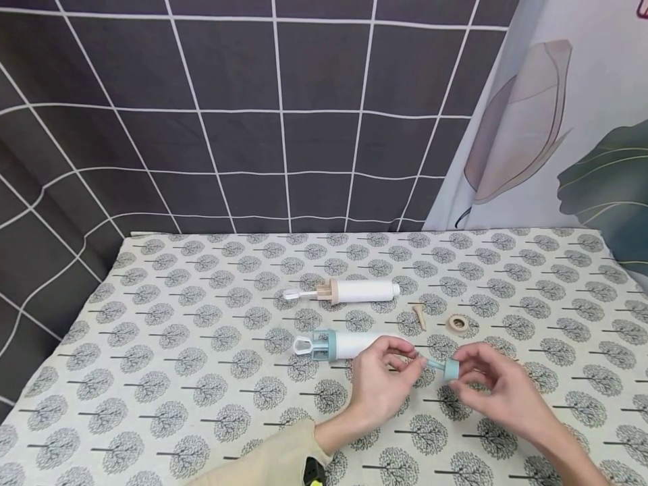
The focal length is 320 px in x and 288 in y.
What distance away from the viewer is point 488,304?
1.856 feet

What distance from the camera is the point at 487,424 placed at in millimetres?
431

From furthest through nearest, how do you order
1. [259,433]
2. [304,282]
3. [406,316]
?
[304,282]
[406,316]
[259,433]

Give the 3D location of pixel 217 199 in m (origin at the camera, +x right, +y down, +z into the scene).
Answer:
(-0.213, -0.097, 0.636)

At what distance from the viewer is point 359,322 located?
1.801 ft

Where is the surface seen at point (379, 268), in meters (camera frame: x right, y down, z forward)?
(0.112, 0.057, 0.633)

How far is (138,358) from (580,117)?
820 mm

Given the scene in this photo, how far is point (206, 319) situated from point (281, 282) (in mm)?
151

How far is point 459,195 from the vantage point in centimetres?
64.9

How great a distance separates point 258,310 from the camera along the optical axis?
1.861 ft

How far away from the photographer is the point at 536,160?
1.843ft

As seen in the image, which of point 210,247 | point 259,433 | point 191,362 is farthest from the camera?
point 210,247

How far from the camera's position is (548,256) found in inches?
25.29

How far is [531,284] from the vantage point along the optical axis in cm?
59.5

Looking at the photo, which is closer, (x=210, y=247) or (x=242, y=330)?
(x=242, y=330)

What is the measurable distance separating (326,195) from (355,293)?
22.3 cm

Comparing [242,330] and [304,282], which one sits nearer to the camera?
[242,330]

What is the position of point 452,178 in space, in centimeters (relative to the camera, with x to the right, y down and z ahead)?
(24.8, -13.8, 60.9)

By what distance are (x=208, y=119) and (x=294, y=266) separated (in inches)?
12.87

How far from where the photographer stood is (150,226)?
68.5 cm

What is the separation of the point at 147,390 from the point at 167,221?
37.0 cm

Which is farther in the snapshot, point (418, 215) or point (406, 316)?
point (418, 215)

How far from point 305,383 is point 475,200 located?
49.9 cm
